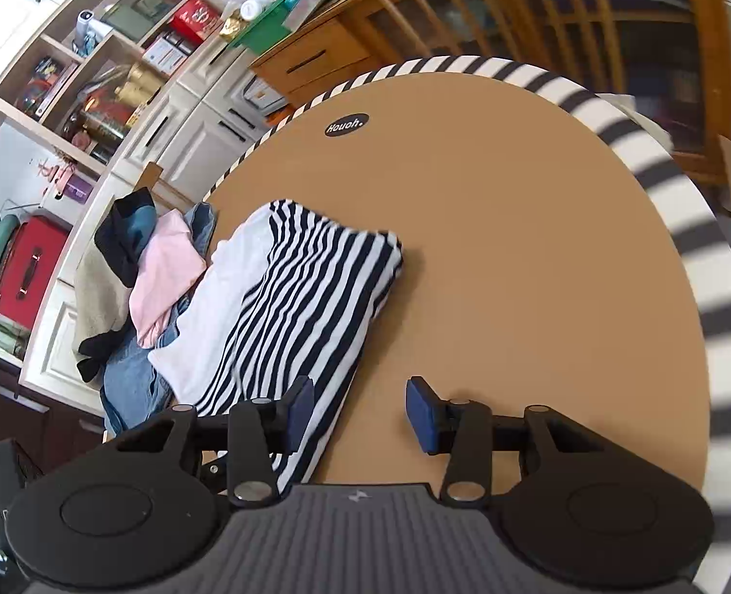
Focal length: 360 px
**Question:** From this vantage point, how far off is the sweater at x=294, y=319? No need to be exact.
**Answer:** Approx. 25 centimetres.

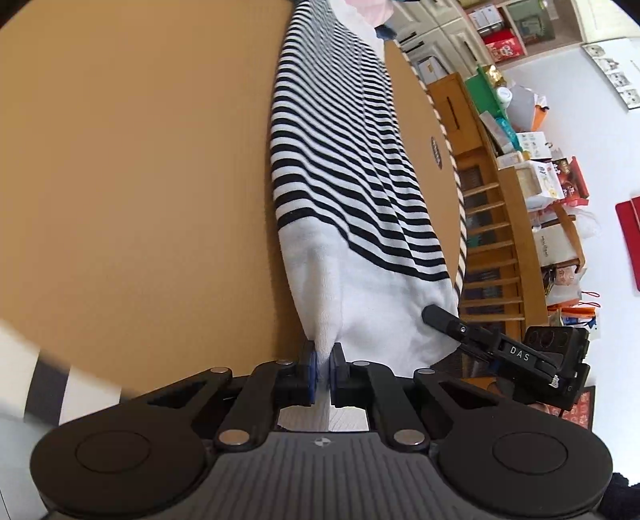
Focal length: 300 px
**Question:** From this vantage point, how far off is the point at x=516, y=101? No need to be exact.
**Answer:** Approx. 81 centimetres.

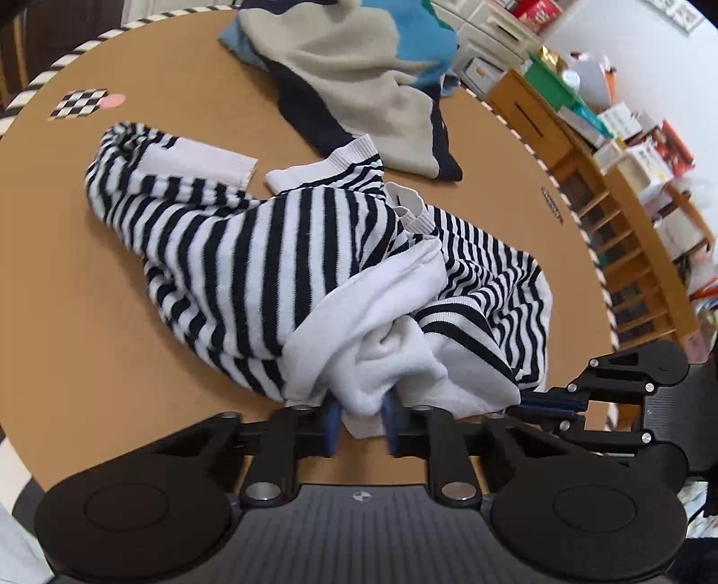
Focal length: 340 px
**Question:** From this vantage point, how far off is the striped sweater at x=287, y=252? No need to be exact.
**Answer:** Approx. 13 centimetres.

